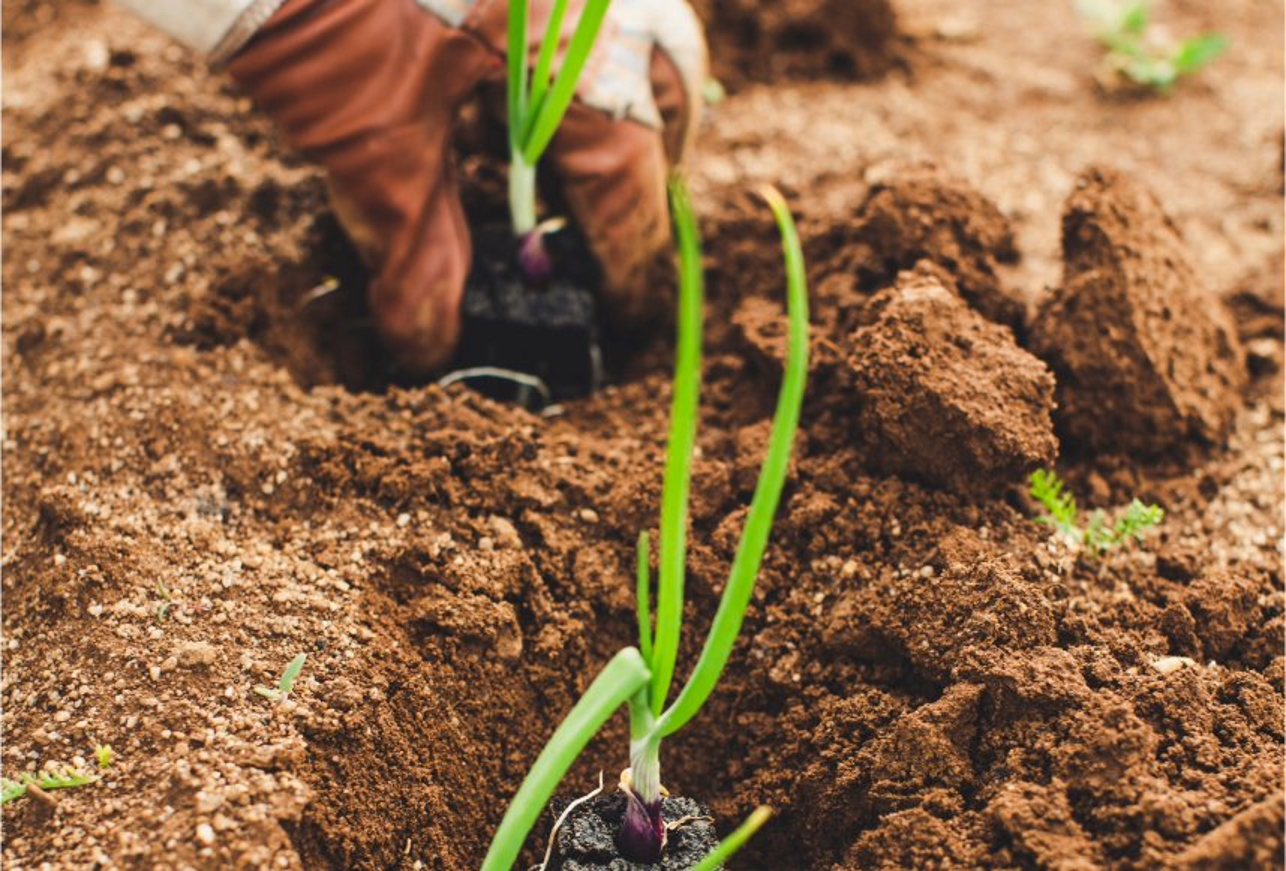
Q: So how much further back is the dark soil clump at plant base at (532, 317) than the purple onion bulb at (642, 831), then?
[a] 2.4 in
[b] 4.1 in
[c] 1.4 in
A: b
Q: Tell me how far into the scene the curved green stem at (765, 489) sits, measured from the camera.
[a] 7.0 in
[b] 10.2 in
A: b
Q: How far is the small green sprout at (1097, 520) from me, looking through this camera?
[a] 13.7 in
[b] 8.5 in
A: a
